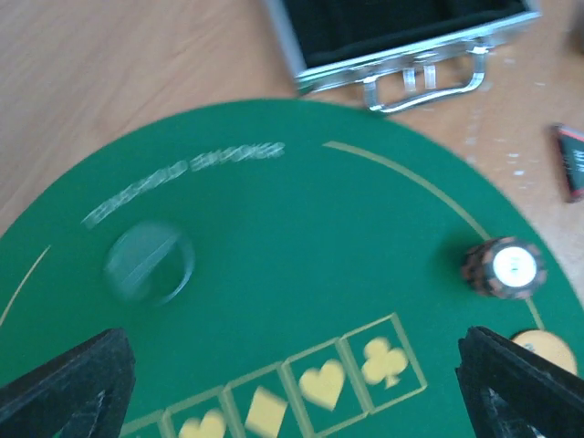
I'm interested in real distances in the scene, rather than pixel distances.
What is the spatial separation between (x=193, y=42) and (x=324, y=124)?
0.467ft

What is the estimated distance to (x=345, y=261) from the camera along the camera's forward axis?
273 millimetres

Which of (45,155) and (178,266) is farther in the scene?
(45,155)

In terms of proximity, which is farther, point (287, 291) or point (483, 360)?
point (287, 291)

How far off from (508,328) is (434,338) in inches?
2.21

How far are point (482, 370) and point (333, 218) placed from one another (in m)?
0.20

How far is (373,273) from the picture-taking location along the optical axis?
0.889 ft

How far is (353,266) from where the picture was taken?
272 millimetres

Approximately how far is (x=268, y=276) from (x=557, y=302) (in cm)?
21.8

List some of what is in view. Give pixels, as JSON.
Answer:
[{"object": "orange disc", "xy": [538, 347]}]

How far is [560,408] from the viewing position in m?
0.06

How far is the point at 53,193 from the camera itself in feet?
0.94

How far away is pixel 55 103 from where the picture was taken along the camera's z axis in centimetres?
30.7

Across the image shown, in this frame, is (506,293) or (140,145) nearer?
(506,293)

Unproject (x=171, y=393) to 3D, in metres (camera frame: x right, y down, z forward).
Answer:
(-0.084, 0.124, 0.252)

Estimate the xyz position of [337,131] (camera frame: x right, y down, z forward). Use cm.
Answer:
(4.0, -7.3, 29.7)

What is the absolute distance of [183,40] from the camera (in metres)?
0.32

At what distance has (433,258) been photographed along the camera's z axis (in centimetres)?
27.3
